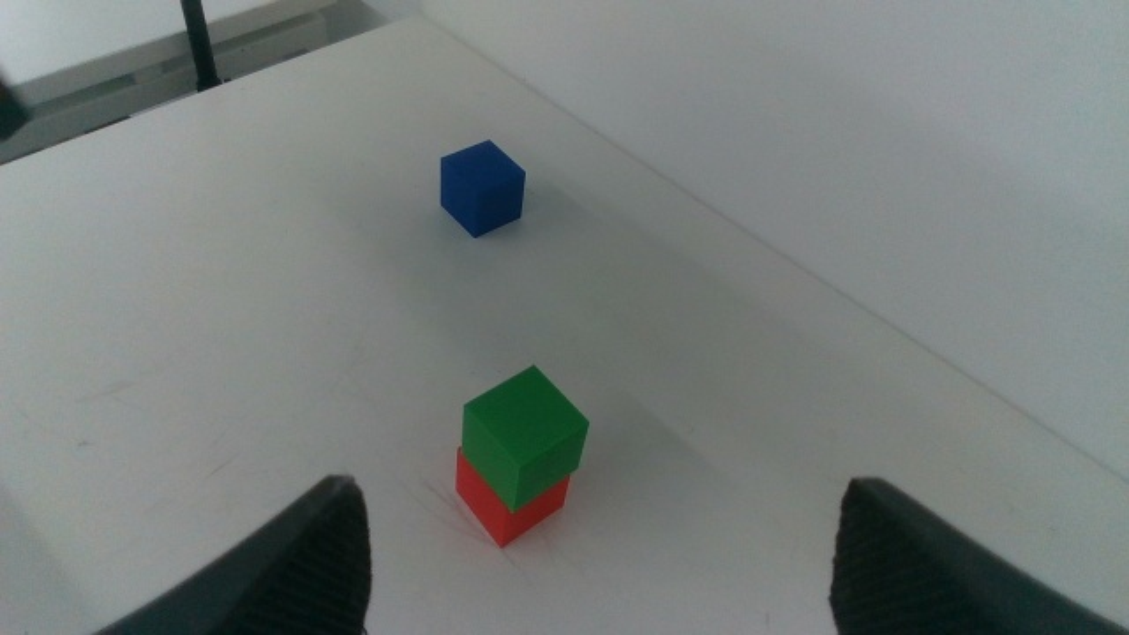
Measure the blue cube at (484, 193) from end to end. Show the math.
True size ≈ 6.9 cm
Opposite edges: (465, 149), (499, 226)
Size in the image = √((499 - 465)² + (226 - 149)²) = 84 px
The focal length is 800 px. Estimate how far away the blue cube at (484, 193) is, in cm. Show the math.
Distance from the camera = focal length · true size / size in the image = 800 · 6.9 / 84 = 65.7 cm
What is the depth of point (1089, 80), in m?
0.480
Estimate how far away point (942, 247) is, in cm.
60.0
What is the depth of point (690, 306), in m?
0.645
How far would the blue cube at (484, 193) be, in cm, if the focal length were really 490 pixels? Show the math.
Distance from the camera = focal length · true size / size in the image = 490 · 6.9 / 84 = 40.2 cm
